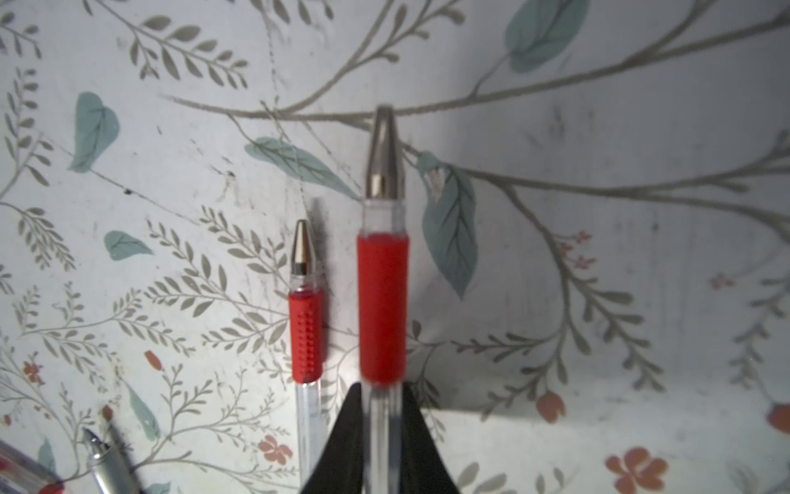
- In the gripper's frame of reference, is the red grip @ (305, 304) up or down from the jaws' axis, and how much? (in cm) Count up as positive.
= 3.3
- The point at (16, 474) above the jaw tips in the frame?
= no
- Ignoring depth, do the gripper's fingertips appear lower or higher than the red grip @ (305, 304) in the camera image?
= lower
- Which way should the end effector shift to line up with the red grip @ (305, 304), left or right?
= left
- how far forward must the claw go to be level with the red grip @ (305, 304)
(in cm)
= 0.7
